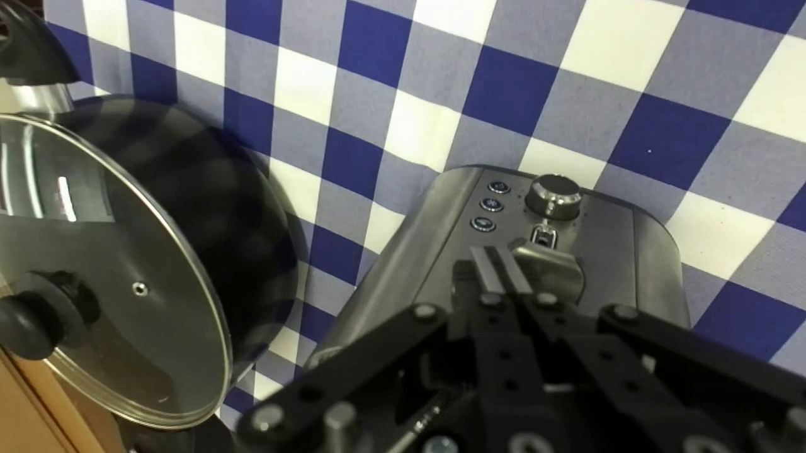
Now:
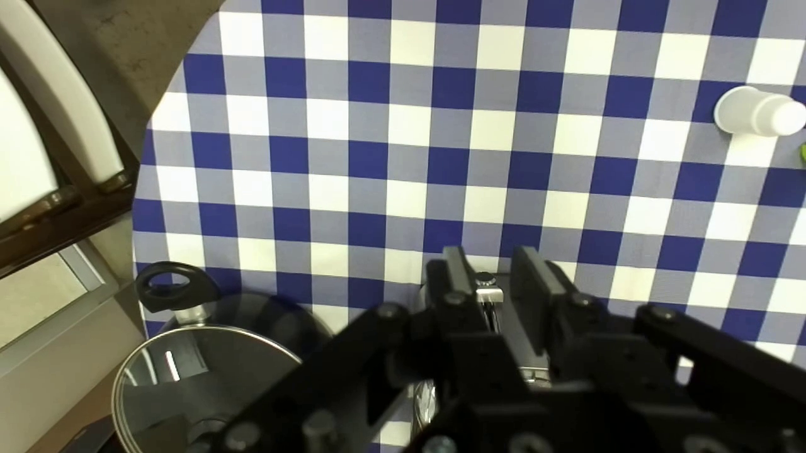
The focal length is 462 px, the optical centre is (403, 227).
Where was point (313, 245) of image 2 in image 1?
[282, 54]
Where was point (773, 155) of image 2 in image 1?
out of view
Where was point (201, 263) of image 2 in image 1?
[123, 42]
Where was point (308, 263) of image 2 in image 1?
[271, 84]
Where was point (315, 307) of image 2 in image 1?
[273, 163]
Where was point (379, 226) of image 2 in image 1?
[395, 47]
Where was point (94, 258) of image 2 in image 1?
hidden
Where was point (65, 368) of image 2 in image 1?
hidden
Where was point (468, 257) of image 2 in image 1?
[543, 147]
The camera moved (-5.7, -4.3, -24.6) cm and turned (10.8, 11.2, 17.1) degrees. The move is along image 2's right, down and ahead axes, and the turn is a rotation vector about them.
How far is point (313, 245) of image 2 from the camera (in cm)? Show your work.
In image 1: (282, 54)
Lens distortion: small
With the camera's turn undone = (282, 54) rotated by (-10.8, -11.2, -17.1) degrees = (152, 194)
Shift in x = 152 - 313 = -161 px
Pixels from centre = 152 - 403 = -251 px
Depth = (focal length × move right - pixels from centre × move ahead) / shift = (462 × (-5.7) - (-251) × (-24.6)) / (-161) = (-2633.4 - 6174.6) / (-161) = -8808 / (-161) = 54.7 cm
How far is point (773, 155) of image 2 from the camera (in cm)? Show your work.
In image 1: out of view, so can't triangulate
Depth by eye ≈ 46.7 cm
